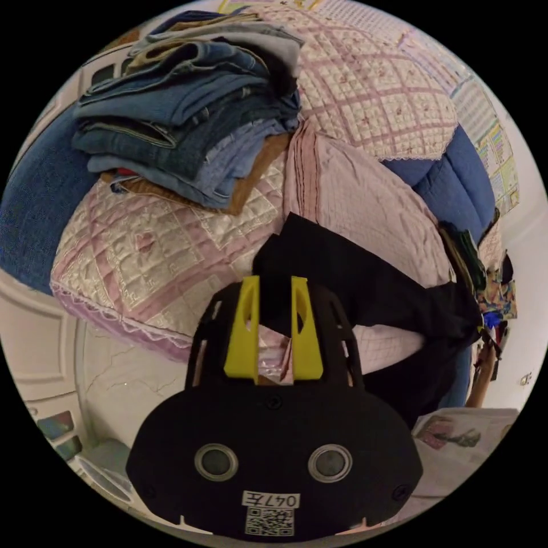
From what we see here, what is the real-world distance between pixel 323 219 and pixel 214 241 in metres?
0.222

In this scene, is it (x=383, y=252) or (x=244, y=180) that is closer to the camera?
(x=244, y=180)

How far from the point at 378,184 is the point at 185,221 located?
2.004ft

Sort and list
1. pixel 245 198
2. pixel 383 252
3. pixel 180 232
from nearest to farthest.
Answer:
pixel 180 232 < pixel 245 198 < pixel 383 252

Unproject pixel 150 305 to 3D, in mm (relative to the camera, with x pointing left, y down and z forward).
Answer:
(176, 36, 183)

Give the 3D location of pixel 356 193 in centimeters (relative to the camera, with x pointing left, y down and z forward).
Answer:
(-22.8, -24.6, 39.0)

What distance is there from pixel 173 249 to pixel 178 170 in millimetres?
112

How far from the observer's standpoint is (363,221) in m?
0.365

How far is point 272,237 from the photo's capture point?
10.65 inches

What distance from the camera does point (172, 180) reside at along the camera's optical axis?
17.8 cm

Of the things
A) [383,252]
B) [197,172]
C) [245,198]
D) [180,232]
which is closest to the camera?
[197,172]

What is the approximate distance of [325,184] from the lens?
0.356 meters

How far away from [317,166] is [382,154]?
36.9 cm

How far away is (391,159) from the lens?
44.6cm

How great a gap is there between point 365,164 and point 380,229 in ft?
0.947

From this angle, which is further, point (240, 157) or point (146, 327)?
point (240, 157)

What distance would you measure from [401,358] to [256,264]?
38.4 centimetres

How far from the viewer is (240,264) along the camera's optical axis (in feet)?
0.790

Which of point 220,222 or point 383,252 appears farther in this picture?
point 383,252

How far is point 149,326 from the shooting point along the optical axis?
0.179 meters

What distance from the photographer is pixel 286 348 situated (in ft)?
0.743

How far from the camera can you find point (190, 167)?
0.511 ft

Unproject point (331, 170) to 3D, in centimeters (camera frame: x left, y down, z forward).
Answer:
(-15.5, -30.8, 38.3)
